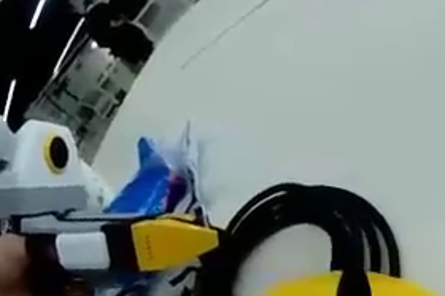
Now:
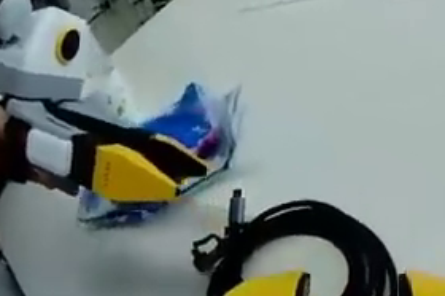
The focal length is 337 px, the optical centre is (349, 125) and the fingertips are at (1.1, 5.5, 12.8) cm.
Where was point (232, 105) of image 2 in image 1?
[186, 141]
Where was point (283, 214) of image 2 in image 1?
[250, 214]
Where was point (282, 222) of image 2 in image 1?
[253, 225]
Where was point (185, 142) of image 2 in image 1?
[154, 199]
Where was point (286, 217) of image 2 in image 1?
[256, 216]
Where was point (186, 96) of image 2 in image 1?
[142, 154]
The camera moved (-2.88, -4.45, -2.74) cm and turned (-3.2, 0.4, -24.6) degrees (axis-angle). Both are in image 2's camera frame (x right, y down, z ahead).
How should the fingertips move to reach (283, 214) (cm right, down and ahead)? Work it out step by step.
Same point in image 1: (250, 214)
Lens distortion: small
With the camera's turn undone = (250, 214) rotated by (3.2, -0.4, 24.6) degrees = (224, 146)
Shift in y = 146 − 214 = -68 px
Pixels from centre = 146 − 125 = 21 px
Depth = (focal length × move down − pixels from centre × move ahead) ÷ shift = (337 × (-4.45) − 21 × (-2.74)) ÷ (-68) = (-1499.65 − (-57.54)) ÷ (-68) = -1442.11 ÷ (-68) = 21.2 cm
Right of the camera ≈ -4.3 cm
Down from the camera ≈ 5.8 cm
From the fingertips = (right, down, depth) − fingertips = (-4.3, 5.8, 21.2) − (1.1, 5.5, 12.8) = (-5.4, 0.3, 8.4) cm
Between the fingers? no
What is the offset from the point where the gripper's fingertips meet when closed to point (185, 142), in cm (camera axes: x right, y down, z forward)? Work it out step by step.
Same point in image 1: (154, 199)
Lens distortion: too large to triangulate
Depth ≈ 28.5 cm
Right of the camera ≈ -15.2 cm
Down from the camera ≈ 1.6 cm
From the fingertips = (right, down, depth) − fingertips = (-15.2, 1.6, 28.5) − (1.1, 5.5, 12.8) = (-16.3, -3.9, 15.7) cm
Between the fingers? no
